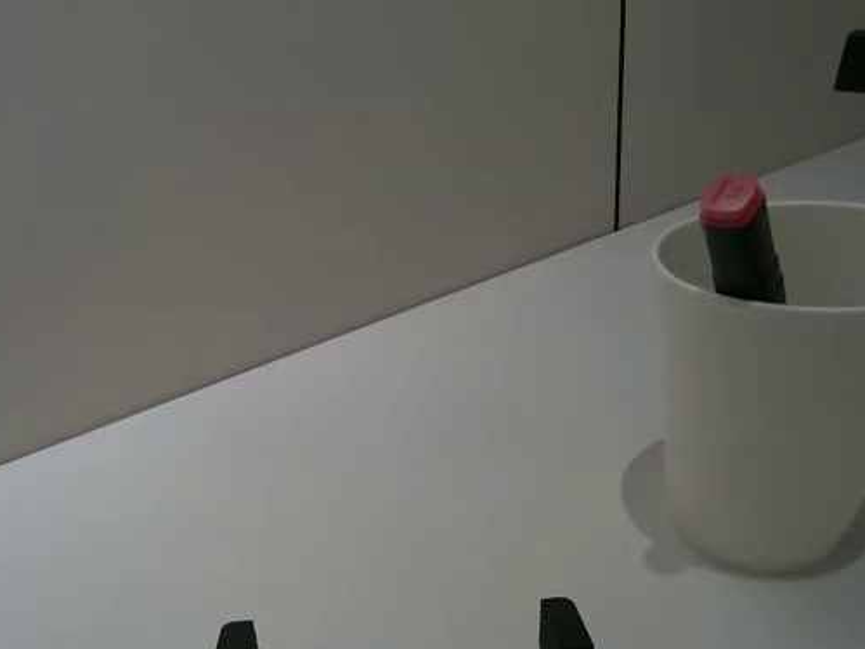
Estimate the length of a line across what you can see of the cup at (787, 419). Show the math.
Physical size ~ 14.0 cm
Opposite edges: (787, 202), (787, 570)
Apparent size = 570 - 202 = 368 px
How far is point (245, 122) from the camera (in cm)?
38.7
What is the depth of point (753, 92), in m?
0.56
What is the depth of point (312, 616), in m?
0.29
